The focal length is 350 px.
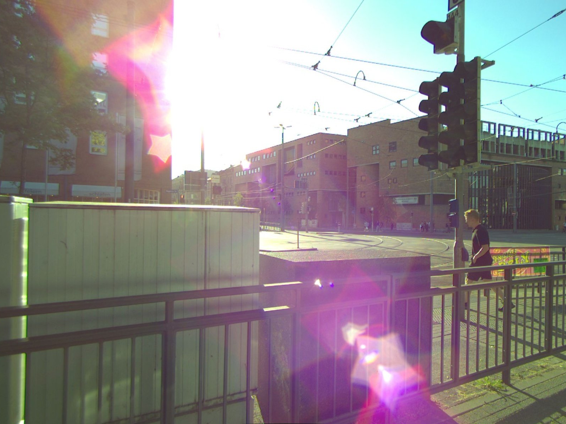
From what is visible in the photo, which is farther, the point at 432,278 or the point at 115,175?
the point at 115,175

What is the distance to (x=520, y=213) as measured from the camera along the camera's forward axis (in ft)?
215

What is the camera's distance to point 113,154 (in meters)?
21.6

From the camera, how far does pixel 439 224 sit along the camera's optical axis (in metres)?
62.0

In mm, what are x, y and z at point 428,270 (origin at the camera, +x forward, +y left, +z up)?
(10633, -4472, -1722)

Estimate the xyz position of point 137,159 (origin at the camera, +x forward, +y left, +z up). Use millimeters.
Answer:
(22238, 9268, 3197)

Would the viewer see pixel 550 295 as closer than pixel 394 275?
Yes

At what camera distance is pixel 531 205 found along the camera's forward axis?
219 feet

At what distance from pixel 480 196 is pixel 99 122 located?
67.5 metres

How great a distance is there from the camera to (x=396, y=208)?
6738cm

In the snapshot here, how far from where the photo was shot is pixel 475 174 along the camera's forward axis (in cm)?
6477

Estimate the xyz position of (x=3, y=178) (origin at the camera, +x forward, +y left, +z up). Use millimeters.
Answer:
(22722, 18071, 2097)

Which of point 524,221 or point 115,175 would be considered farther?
point 524,221

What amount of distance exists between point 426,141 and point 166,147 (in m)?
25.4

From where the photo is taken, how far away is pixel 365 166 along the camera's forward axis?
241ft

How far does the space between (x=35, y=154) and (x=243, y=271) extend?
21.3 m

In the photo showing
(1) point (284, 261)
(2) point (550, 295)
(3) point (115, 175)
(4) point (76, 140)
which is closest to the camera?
(2) point (550, 295)

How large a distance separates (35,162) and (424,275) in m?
25.4

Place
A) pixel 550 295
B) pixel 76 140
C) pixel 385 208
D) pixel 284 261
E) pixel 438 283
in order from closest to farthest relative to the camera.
pixel 550 295 → pixel 438 283 → pixel 284 261 → pixel 76 140 → pixel 385 208

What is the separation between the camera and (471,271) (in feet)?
19.3

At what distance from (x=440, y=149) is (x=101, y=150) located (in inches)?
1022

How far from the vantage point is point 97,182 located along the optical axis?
83.3 feet

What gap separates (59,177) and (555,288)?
27381 mm
